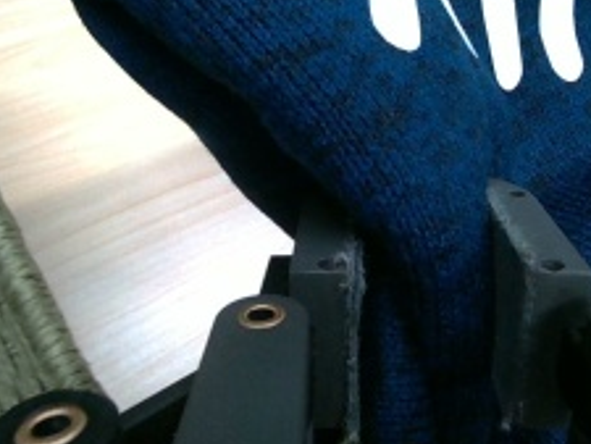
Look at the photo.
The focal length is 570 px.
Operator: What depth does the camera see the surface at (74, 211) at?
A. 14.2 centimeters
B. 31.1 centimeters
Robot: B.
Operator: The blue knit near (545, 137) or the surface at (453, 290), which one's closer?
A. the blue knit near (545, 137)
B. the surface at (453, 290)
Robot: B.
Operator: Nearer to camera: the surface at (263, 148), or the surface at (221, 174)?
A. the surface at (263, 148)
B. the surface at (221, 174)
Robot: A.
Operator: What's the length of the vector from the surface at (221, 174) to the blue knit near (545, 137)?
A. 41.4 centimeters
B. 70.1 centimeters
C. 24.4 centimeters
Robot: C.
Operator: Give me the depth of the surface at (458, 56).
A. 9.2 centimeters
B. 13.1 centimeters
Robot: A.
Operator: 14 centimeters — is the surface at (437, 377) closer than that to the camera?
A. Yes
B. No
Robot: A.
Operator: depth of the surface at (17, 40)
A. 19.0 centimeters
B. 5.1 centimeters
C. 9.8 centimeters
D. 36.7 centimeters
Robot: D.
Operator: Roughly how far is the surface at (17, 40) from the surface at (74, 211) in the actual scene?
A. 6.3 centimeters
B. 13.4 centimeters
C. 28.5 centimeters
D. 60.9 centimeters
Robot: B.
